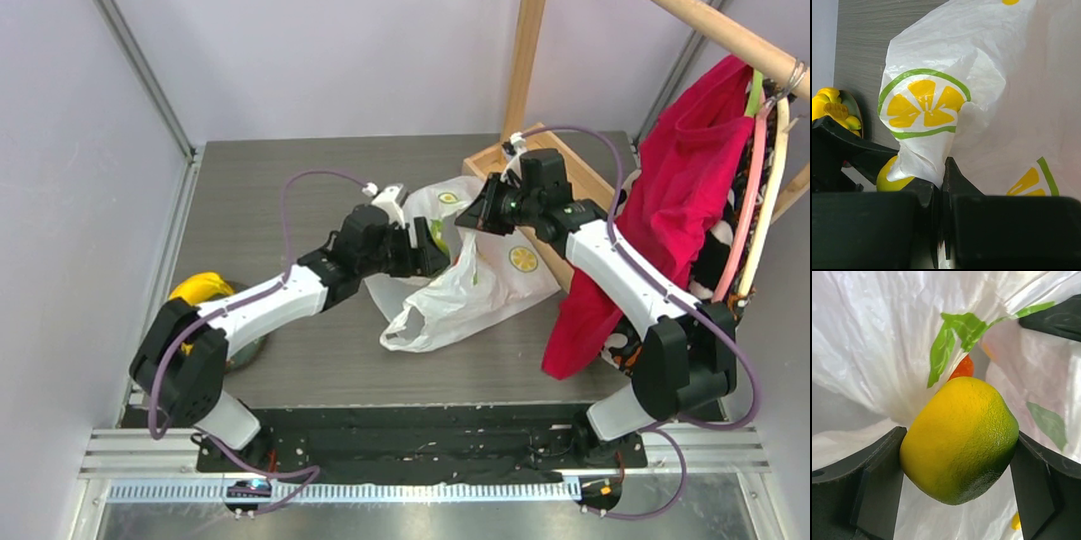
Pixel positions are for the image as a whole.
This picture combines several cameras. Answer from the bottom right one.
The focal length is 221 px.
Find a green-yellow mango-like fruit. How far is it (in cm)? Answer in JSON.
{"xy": [959, 439], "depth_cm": 10.5}
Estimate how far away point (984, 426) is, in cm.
10.8
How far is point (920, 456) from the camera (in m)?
0.109
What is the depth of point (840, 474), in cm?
7.1
